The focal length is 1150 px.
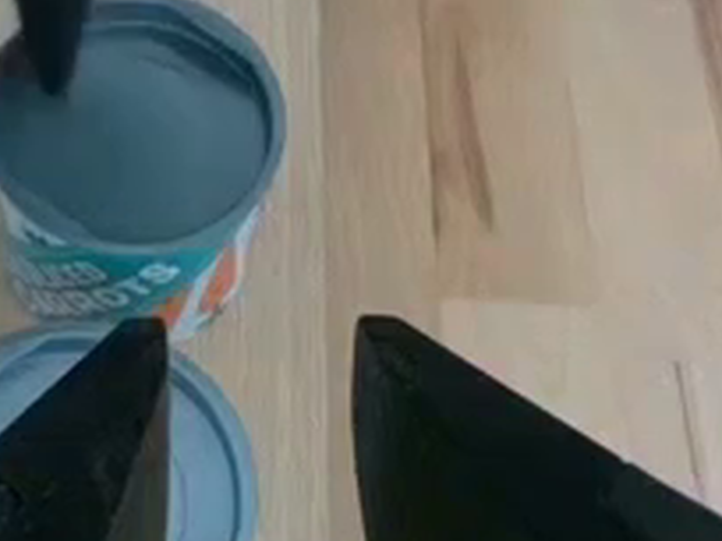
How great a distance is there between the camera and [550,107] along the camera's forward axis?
381 millimetres

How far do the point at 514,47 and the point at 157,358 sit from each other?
312 millimetres

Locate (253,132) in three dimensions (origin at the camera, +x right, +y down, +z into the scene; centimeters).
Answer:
(-2.4, -3.0, 24.4)

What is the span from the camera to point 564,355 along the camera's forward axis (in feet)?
1.135

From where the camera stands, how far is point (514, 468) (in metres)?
0.079

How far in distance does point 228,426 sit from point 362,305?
12.9 centimetres

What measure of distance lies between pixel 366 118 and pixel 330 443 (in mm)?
124

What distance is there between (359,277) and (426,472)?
256 millimetres

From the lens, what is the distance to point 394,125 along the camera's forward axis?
367mm

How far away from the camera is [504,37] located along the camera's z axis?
0.390 metres

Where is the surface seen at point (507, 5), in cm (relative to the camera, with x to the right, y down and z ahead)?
(4.8, -9.0, 39.5)

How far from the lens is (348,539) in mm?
301

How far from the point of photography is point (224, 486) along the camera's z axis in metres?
0.211

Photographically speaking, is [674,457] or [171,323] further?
[674,457]

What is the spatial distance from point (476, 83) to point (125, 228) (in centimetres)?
17.9

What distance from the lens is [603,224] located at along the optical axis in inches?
14.45

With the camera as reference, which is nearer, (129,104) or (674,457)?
(129,104)

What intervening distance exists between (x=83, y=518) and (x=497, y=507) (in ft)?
0.084

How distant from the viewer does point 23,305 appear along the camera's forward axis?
0.887 ft

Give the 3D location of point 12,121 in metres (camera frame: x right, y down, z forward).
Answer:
(-0.074, -0.031, 0.233)
